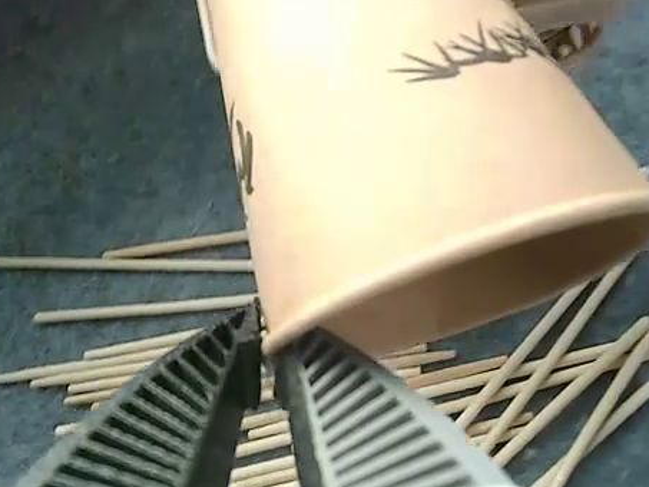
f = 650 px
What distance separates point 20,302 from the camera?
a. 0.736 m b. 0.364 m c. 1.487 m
b
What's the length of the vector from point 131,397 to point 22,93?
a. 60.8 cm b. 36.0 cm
b
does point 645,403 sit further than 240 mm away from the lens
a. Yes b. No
a
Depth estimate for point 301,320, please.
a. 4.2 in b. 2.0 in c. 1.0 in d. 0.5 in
a
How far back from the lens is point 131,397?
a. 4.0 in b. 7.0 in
a
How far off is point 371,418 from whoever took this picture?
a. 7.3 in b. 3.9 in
b
